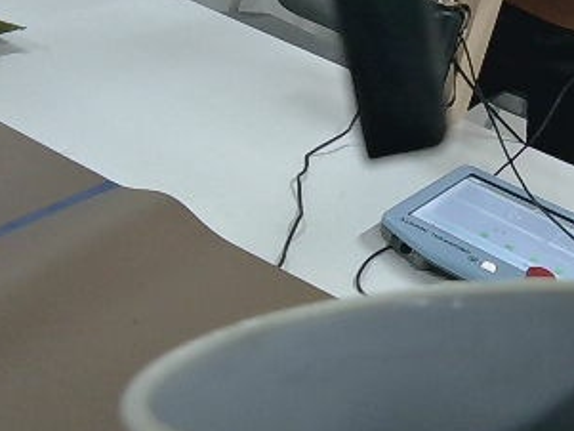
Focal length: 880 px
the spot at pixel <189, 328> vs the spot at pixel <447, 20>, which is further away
the spot at pixel <447, 20>

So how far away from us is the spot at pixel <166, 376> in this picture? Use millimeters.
roughly 126 millimetres

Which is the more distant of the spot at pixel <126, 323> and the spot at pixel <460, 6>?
the spot at pixel <460, 6>

